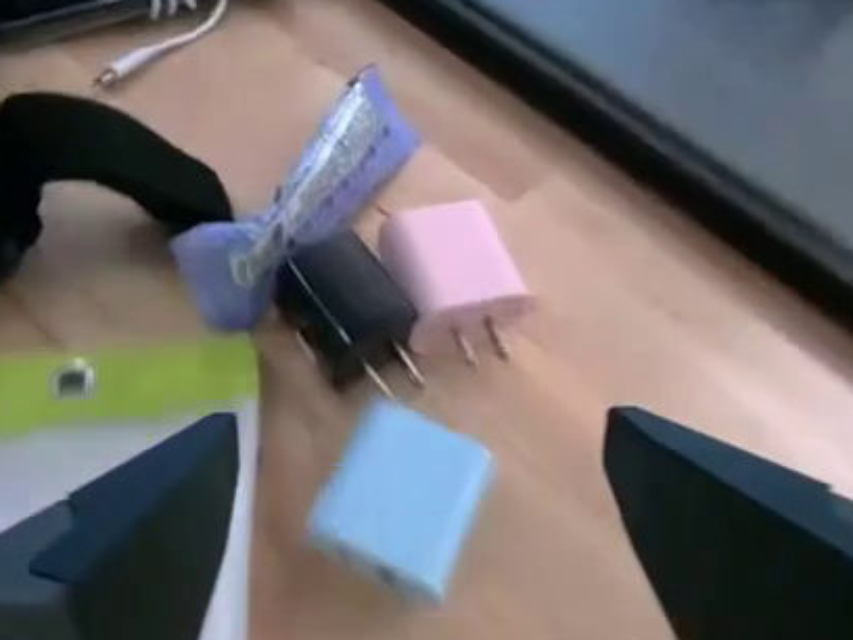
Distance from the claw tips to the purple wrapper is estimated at 151 mm.
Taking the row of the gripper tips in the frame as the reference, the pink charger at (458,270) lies above it.
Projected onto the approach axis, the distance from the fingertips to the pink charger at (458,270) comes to 122 mm.
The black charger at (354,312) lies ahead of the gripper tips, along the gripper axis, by 104 mm.
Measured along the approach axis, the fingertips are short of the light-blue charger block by 62 mm.
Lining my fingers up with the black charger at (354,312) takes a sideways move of 15 mm left.
